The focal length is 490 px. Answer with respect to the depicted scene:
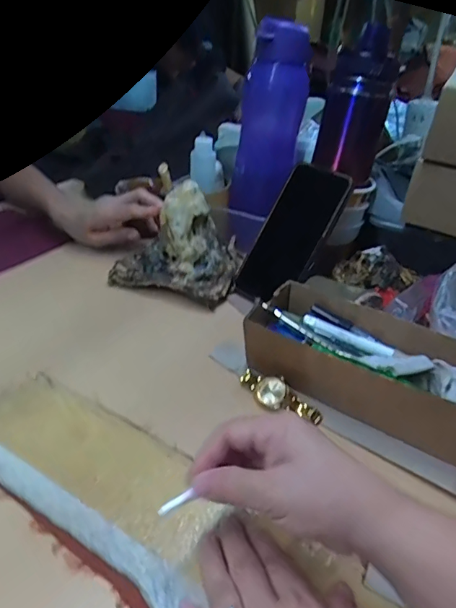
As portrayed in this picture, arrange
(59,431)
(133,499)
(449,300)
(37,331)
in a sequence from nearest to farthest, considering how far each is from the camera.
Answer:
(133,499) < (59,431) < (449,300) < (37,331)

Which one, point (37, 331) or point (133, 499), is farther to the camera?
point (37, 331)

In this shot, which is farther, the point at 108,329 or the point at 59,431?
the point at 108,329

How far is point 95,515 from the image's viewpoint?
0.32m

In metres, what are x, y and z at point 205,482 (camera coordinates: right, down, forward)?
(-0.013, 0.102, 0.277)

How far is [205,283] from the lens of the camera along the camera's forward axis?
1.872 ft

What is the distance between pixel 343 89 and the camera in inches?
21.17

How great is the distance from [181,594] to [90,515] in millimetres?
80

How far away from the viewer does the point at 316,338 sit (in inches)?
17.61

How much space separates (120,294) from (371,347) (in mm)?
302

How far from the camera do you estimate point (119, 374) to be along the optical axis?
58.2cm

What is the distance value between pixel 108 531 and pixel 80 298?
0.33m

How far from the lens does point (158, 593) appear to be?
0.942 feet

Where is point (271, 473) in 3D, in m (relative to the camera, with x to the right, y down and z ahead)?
(0.023, 0.090, 0.260)

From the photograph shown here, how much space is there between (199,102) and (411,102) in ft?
1.18

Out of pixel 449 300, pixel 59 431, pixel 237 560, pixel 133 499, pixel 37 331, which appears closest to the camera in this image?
pixel 237 560

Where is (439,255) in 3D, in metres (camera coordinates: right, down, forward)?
(0.238, -0.055, 0.550)

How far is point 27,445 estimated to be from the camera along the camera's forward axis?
36.6 centimetres

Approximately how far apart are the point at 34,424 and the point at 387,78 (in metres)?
0.49

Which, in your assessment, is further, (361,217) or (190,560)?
(361,217)

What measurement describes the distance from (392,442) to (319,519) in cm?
17.1

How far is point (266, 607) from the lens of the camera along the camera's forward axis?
25.9 cm

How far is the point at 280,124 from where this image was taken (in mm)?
577
